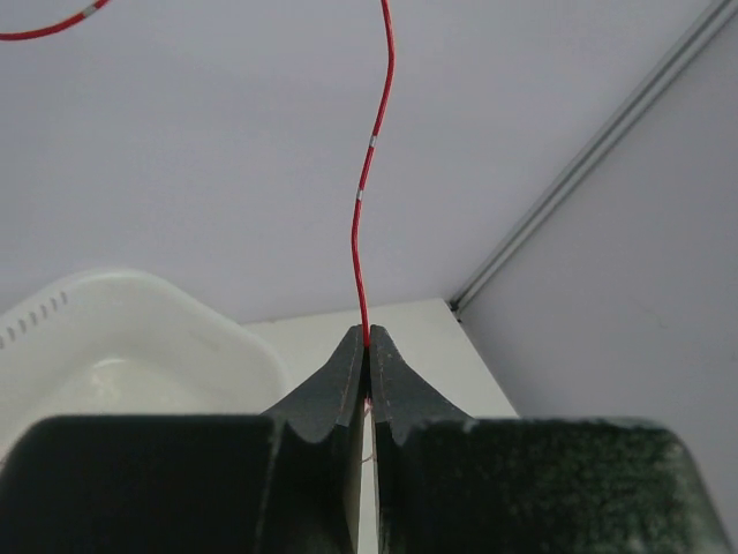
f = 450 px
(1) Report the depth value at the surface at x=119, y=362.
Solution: Maybe 60.4 centimeters.
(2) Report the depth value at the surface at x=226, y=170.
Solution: Maybe 48.2 centimeters.
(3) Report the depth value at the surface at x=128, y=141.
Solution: Maybe 41.0 centimeters.
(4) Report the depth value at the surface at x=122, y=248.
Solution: Maybe 50.8 centimeters.
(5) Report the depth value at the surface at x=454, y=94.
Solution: Maybe 53.5 centimeters.
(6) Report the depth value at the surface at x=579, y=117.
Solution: Maybe 68.4 centimeters.
